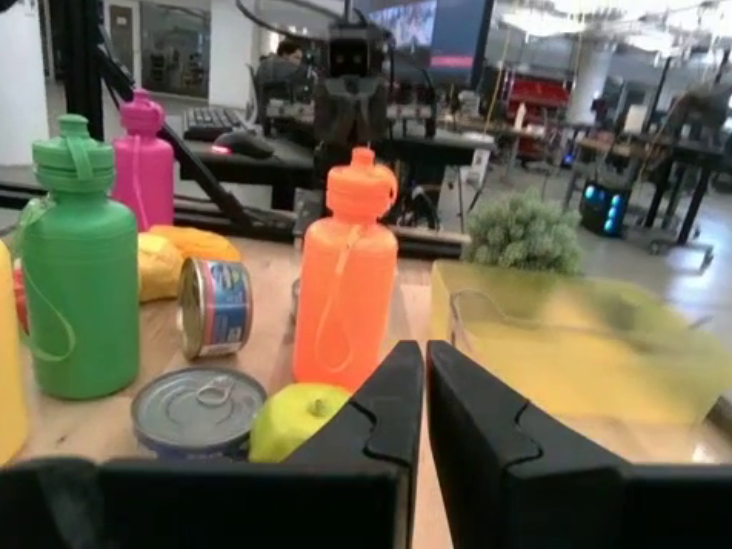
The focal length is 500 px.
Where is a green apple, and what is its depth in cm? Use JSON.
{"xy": [302, 419], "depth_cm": 28.4}
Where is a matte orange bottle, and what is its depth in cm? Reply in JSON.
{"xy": [343, 280], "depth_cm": 34.5}
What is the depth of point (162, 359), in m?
0.425
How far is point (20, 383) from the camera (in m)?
0.307
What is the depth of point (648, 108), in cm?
492.9
